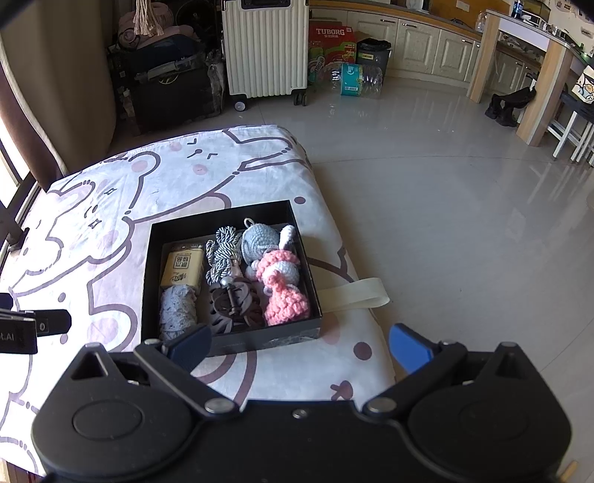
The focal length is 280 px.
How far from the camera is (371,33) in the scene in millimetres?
1220

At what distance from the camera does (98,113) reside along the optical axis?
2.451 ft

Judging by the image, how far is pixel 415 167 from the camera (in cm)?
83.3

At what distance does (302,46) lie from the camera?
87.3 centimetres

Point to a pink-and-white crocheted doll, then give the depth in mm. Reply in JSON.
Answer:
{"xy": [282, 290], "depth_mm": 303}

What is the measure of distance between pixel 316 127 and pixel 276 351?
0.89m

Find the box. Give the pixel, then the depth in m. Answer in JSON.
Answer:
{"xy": [149, 282], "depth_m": 0.287}

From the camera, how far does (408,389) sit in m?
0.06

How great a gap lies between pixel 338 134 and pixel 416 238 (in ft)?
1.71

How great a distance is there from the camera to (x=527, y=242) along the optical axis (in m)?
0.66

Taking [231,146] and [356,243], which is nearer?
[231,146]

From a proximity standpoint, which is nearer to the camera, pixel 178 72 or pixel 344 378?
pixel 344 378

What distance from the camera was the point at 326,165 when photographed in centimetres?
80.8

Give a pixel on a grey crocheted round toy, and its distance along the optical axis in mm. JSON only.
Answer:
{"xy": [258, 242], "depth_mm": 342}

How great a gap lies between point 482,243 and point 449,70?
1.66m

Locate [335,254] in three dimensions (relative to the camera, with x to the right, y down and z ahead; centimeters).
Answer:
(4.9, -0.5, 40.8)

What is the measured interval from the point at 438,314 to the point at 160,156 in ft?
2.33

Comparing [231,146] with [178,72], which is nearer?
[231,146]

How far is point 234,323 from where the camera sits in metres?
0.29

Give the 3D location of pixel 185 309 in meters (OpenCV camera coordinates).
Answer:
(-0.136, 0.060, 0.299)
